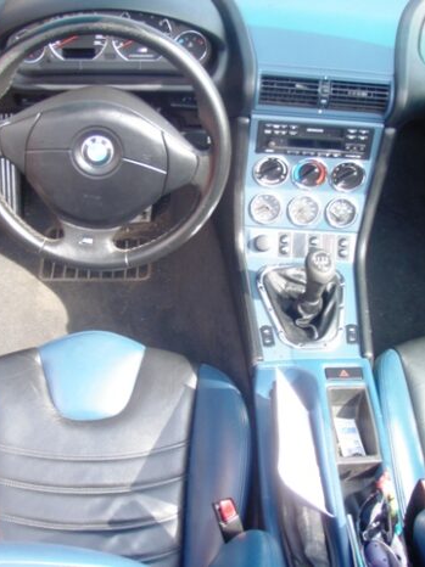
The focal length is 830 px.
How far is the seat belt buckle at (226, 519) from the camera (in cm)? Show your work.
Edges: (221, 499), (234, 537)
Actual span ≈ 5.7 cm
Apparent span = √((234 − 221)² + (537 − 499)²) = 40 px
Depth = focal length × actual span ÷ apparent span = 830 × 5.7 ÷ 40 = 118.3 cm
